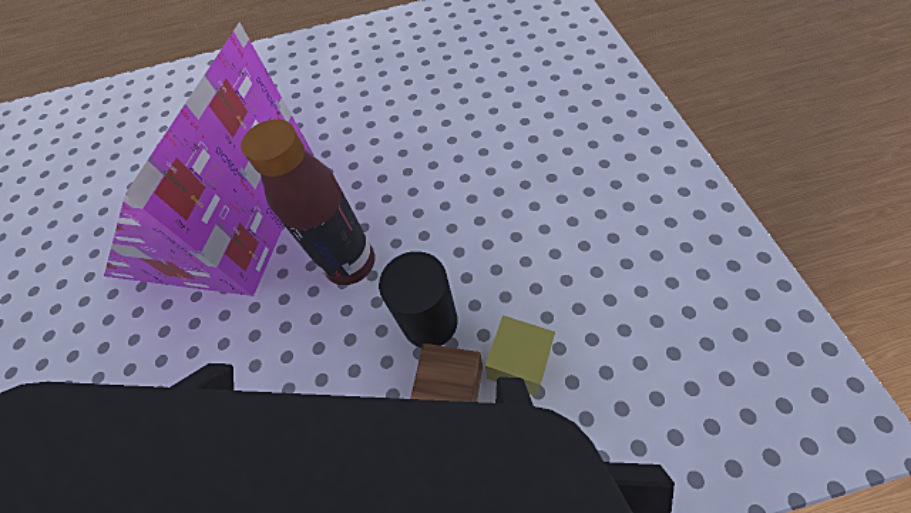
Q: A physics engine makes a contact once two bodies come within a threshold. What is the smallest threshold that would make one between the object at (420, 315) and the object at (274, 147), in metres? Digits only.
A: 0.045
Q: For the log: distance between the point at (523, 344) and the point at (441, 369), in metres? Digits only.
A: 0.053
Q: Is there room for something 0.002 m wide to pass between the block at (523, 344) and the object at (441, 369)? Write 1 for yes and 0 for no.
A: 1
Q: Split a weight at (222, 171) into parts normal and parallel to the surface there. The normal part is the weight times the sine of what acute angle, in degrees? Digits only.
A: 0
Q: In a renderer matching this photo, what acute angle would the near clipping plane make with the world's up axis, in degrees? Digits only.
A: 60
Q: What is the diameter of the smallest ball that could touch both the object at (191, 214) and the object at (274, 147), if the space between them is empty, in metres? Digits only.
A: 0.047
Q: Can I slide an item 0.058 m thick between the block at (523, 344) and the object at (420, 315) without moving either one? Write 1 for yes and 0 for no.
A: 0
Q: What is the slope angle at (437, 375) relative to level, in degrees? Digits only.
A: 0
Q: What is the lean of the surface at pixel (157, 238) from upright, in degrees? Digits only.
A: 0
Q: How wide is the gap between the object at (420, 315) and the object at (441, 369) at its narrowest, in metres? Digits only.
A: 0.007
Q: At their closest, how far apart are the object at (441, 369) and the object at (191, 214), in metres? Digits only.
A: 0.156
